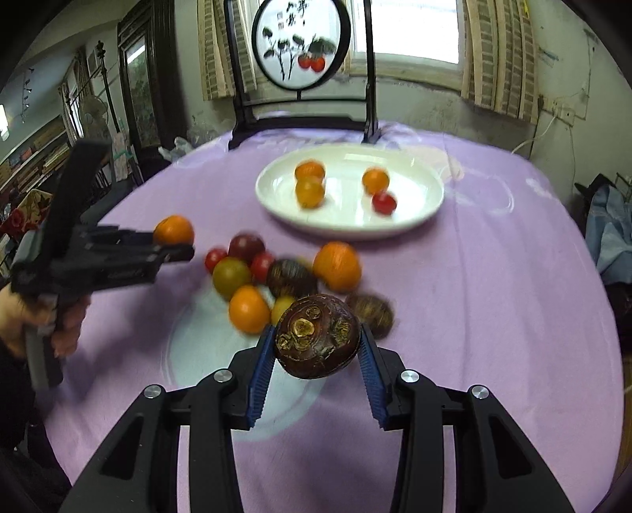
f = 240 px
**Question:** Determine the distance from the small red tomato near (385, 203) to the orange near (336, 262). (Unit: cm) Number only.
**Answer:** 12.1

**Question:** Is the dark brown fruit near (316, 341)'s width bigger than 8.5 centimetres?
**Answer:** no

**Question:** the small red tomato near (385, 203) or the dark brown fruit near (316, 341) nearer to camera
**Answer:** dark brown fruit

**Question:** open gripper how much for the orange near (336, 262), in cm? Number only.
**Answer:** 4.4

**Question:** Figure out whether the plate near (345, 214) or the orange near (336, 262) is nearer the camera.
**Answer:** orange

